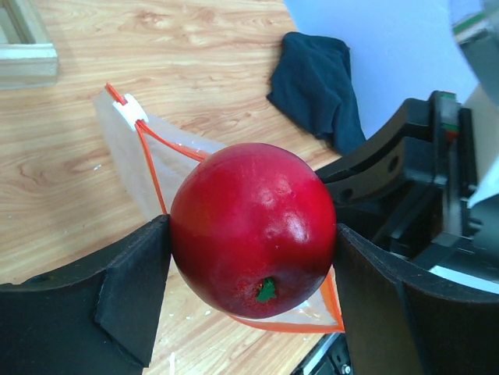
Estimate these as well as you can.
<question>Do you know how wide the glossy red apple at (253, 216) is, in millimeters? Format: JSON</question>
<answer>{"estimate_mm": 69}</answer>
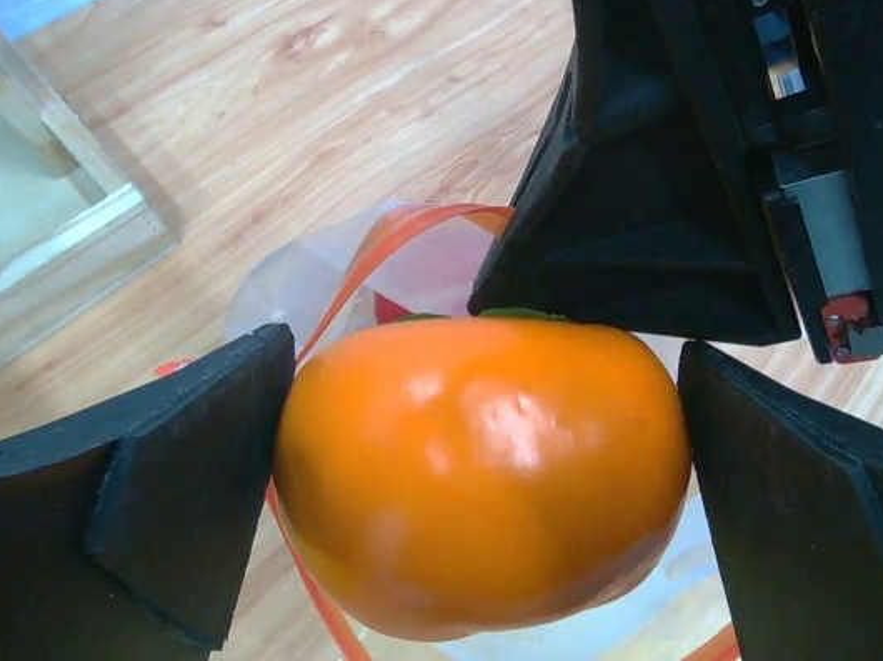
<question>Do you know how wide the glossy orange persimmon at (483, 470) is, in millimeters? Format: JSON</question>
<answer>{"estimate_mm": 54}</answer>
